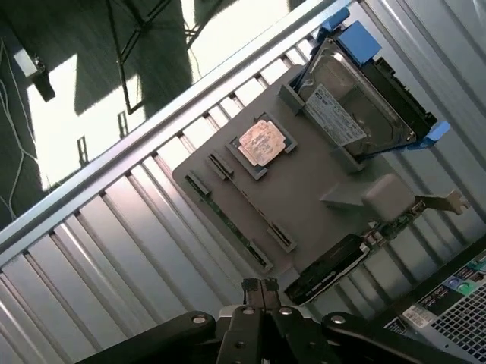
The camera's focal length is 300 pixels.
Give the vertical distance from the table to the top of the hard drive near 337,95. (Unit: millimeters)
Approximately 152 millimetres
